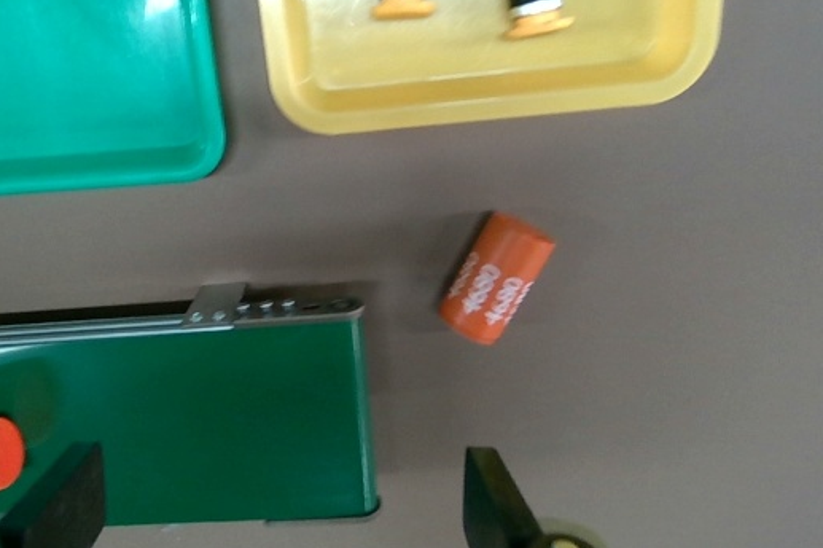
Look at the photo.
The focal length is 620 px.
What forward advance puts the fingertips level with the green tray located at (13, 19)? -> About 0.256 m, forward only.
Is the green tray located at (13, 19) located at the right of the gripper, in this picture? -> No
